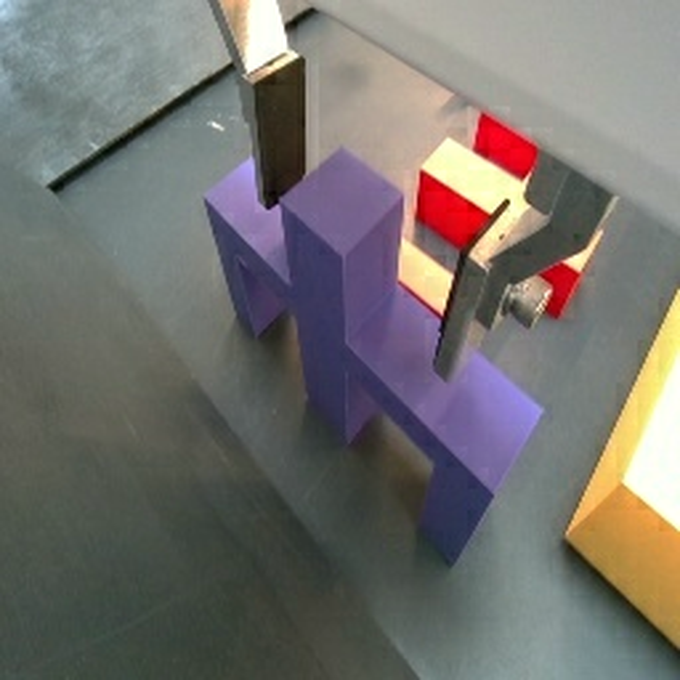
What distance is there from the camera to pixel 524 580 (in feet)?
0.579

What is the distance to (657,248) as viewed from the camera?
255 millimetres

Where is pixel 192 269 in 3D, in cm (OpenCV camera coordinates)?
(-8.9, -3.5, 26.5)

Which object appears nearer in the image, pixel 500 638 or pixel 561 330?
pixel 500 638

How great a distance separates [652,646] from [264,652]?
0.154 m

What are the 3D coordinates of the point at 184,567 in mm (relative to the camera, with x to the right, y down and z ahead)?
(-47, 54, 132)

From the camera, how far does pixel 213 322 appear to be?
0.246m

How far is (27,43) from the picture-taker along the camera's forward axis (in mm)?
291

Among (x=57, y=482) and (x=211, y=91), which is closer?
(x=57, y=482)

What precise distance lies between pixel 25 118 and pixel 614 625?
410mm

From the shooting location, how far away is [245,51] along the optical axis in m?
0.118

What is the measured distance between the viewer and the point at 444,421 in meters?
0.137

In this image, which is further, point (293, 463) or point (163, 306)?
point (163, 306)

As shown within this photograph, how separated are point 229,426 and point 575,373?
182 mm

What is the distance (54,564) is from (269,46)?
4.84 inches

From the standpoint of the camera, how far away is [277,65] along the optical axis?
0.122m

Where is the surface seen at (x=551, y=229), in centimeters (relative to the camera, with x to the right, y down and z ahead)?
(4.9, -1.9, 9.1)

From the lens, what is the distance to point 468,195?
0.239 meters

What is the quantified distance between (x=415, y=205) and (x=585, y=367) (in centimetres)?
12.8

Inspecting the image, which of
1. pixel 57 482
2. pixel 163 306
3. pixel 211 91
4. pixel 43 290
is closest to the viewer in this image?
pixel 57 482

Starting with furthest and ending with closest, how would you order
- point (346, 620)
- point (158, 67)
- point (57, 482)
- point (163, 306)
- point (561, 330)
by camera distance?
point (158, 67) → point (163, 306) → point (561, 330) → point (346, 620) → point (57, 482)

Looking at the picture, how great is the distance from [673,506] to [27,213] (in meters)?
0.330

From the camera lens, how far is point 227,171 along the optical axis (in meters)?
0.307
